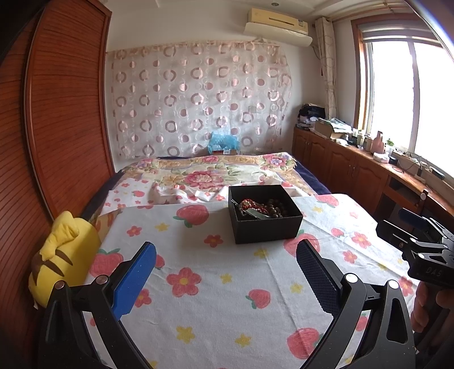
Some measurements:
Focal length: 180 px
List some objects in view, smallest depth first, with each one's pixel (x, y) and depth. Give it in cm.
- floral bedspread: [208, 301]; 21.6 cm
- black box: [247, 229]; 29.8 cm
- floral bedspread: [148, 182]; 106.7 cm
- wooden cabinet: [369, 180]; 107.8 cm
- wooden cabinet: [340, 161]; 142.3 cm
- cardboard box: [326, 130]; 155.3 cm
- patterned curtain: [167, 100]; 175.8 cm
- wooden cabinet: [316, 163]; 181.5 cm
- cardboard box: [231, 152]; 199.5 cm
- blue plastic bag: [217, 142]; 209.9 cm

